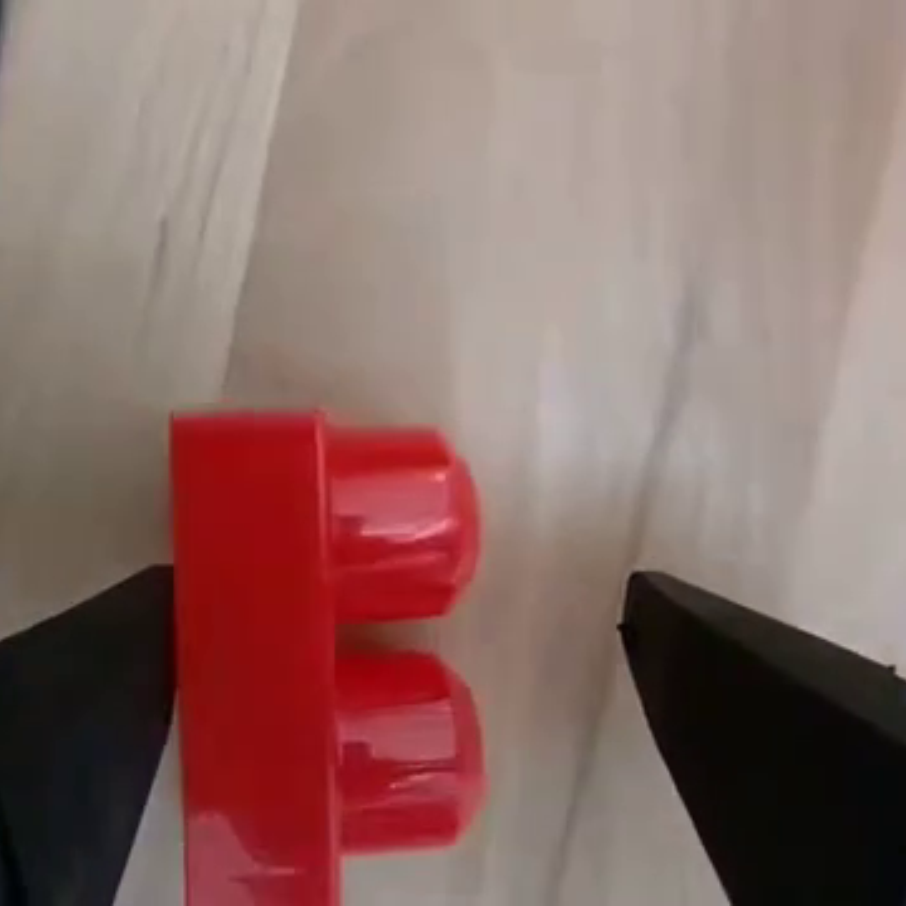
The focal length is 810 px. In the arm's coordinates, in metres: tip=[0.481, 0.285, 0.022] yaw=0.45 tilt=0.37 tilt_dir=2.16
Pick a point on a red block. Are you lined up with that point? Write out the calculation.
Red block: pixel (323, 658)
Where the gripper would land: (420, 593)
Error right in the picture ~ -0.012 m
Error up in the picture ~ -0.003 m
Picture right, in the arm's axes = (cos(yaw), sin(yaw)) = (cos(0.45), sin(0.45)) = (0.900, 0.435)
Picture up, in the arm's axes = (-sin(yaw), cos(yaw)) = (-0.435, 0.900)
Move = error right * picture right + error up * picture up = -0.012 * (0.900, 0.435) + (-0.003) * (-0.435, 0.900) = (-0.009, -0.008) m
New position = tip + move = (0.481, 0.285) + (-0.009, -0.008) = (0.472, 0.277) m
Length of the move = sqrt((-0.009)**2 + (-0.008)**2) = 0.012 m
Lined up (within 0.02 m)? 0.012 < 0.02, so yes
